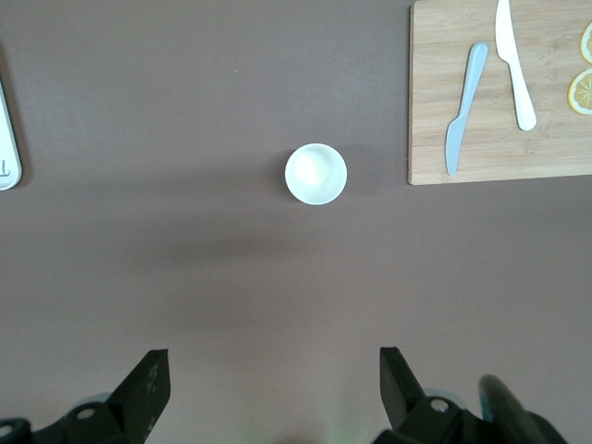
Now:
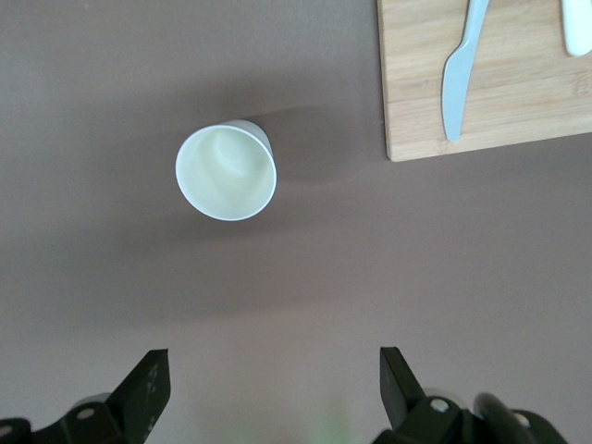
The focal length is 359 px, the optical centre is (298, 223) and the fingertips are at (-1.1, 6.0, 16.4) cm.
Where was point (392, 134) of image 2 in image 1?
[413, 166]
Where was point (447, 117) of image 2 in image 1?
[448, 158]
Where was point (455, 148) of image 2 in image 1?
[453, 179]
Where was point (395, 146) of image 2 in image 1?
[414, 174]
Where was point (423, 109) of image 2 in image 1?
[433, 152]
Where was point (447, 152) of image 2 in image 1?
[447, 181]
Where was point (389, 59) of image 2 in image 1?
[415, 120]
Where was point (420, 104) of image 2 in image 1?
[432, 149]
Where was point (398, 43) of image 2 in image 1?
[420, 111]
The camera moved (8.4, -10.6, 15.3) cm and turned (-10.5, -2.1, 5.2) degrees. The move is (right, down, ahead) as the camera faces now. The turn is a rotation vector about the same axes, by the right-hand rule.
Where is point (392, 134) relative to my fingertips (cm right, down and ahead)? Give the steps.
Match in image 1: (413, 166)
Lens distortion: small
Corrected for the turn = (413, 166) rotated by (10.5, 2.1, -5.2) degrees = (425, 83)
Disparity in y = 83 - 134 = -51 px
Pixels from centre = 83 - 223 = -140 px
Depth = (focal length · move down - pixels from centre · move ahead) / disparity = (359 · (-10.6) - (-140) · 15.3) / (-51) = (-3805.4 - (-2142)) / (-51) = -1663.4 / (-51) = 32.6 cm
Right of the camera = (x - centre x) · depth / focal length = (392 - 298) · 32.6 / 359 = 8.5 cm
Down from the camera = (y - centre y) · depth / focal length = (134 - 223) · 32.6 / 359 = -8.1 cm
From the fingertips = (right, down, depth) - fingertips = (8.5, -8.1, 32.6) - (-1.1, 6.0, 16.4) = (9.6, -14.1, 16.2) cm
Between the fingers? no
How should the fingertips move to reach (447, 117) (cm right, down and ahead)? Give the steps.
Match in image 1: (448, 158)
Lens distortion: small
Corrected for the turn = (448, 158) rotated by (10.5, 2.1, -5.2) degrees = (463, 70)
Disparity in y = 70 - 117 = -47 px
Pixels from centre = 70 - 223 = -153 px
Depth = (focal length · move down - pixels from centre · move ahead) / disparity = (359 · (-10.6) - (-153) · 15.3) / (-47) = (-3805.4 - (-2340.9)) / (-47) = -1464.5 / (-47) = 31.2 cm
Right of the camera ≈ 13.1 cm
Down from the camera ≈ -9.4 cm
From the fingertips = (right, down, depth) - fingertips = (13.1, -9.4, 31.2) - (-1.1, 6.0, 16.4) = (14.2, -15.4, 14.8) cm
Between the fingers? no
